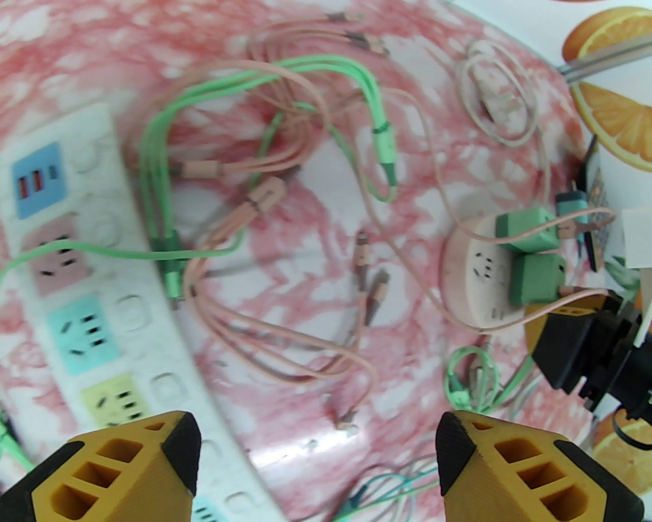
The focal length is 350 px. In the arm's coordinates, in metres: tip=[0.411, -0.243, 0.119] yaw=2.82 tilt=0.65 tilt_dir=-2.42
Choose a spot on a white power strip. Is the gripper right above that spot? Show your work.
White power strip: at (76, 255)
Going straight down, the gripper lands at: (231, 354)
Error right in the picture ~ -0.085 m
Error up in the picture ~ 0.052 m
Picture right, in the arm's axes = (cos(yaw), sin(yaw)) = (cos(2.82), sin(2.82)) = (-0.949, 0.316)
Picture up, in the arm's axes = (-sin(yaw), cos(yaw)) = (-0.316, -0.949)
Move = error right * picture right + error up * picture up = -0.085 * (-0.949, 0.316) + 0.052 * (-0.316, -0.949) = (0.064, -0.076) m
Goal = tip + move = (0.411, -0.243) + (0.064, -0.076) = (0.475, -0.319) m
Length of the move = sqrt(0.064**2 + (-0.076)**2) = 0.099 m
Lined up (within 0.02 m)? 0.099 >= 0.02, so no
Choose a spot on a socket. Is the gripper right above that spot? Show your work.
Socket: at (471, 275)
Going straight down, the gripper lands at: (231, 354)
Error right in the picture ~ 0.166 m
Error up in the picture ~ 0.047 m
Picture right, in the arm's axes = (cos(yaw), sin(yaw)) = (cos(2.82), sin(2.82)) = (-0.949, 0.316)
Picture up, in the arm's axes = (-sin(yaw), cos(yaw)) = (-0.316, -0.949)
Move = error right * picture right + error up * picture up = 0.166 * (-0.949, 0.316) + 0.047 * (-0.316, -0.949) = (-0.172, 0.008) m
Goal = tip + move = (0.411, -0.243) + (-0.172, 0.008) = (0.239, -0.235) m
Length of the move = sqrt((-0.172)**2 + 0.008**2) = 0.172 m
Lined up (within 0.02 m)? 0.172 >= 0.02, so no
